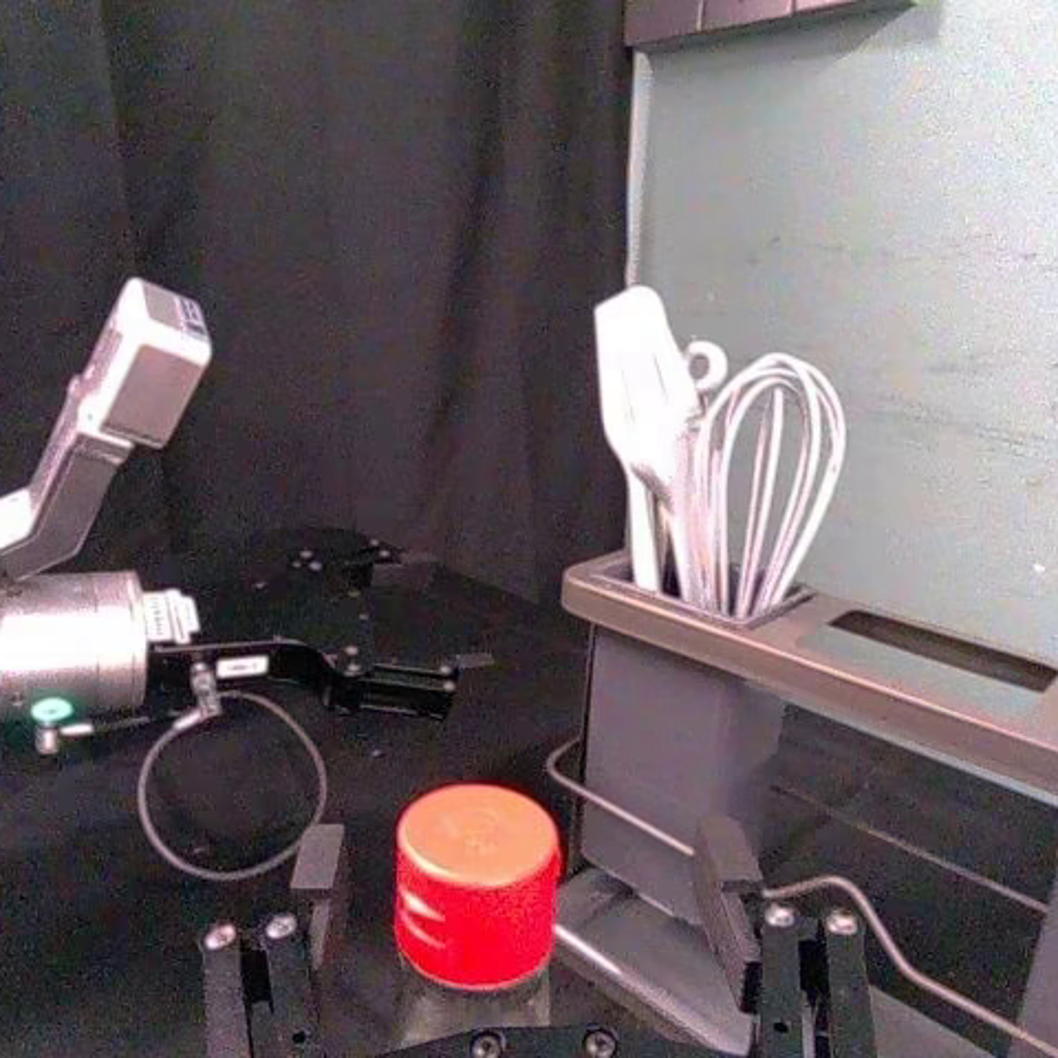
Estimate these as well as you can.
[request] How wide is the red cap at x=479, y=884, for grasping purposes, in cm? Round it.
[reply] 3 cm
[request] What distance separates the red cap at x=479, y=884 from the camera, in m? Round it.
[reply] 0.14 m
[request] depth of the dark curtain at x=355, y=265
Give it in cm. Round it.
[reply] 82 cm
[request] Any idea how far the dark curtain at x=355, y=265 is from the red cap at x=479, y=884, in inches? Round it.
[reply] 29 in
